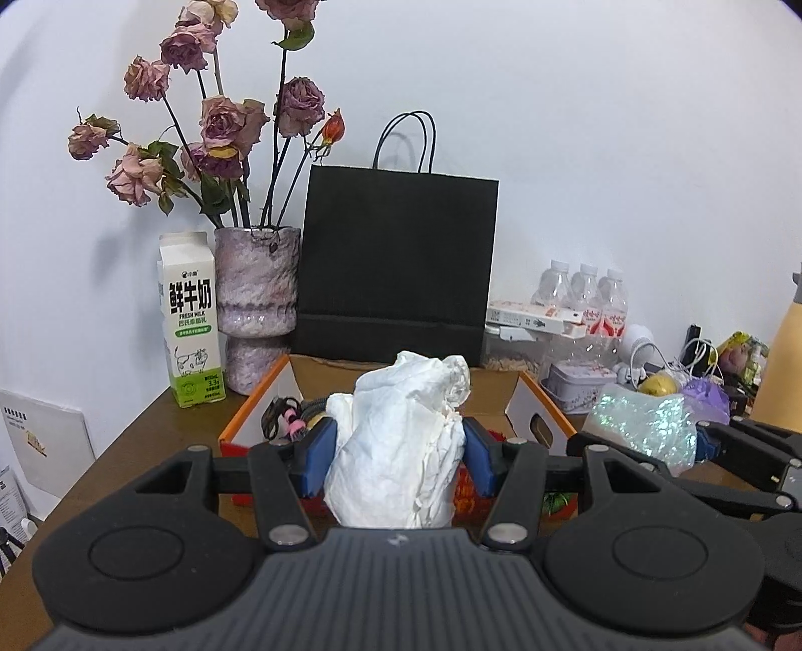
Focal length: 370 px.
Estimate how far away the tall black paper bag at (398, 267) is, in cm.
48.5
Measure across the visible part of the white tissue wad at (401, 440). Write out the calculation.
True size: about 4.8 cm
Opposite edges: (337, 438), (464, 442)
Size in pixels = sqrt((464 - 337)^2 + (442 - 438)^2) = 127 px
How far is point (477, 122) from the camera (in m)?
0.534
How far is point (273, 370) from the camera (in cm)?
42.7
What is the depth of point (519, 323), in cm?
51.0
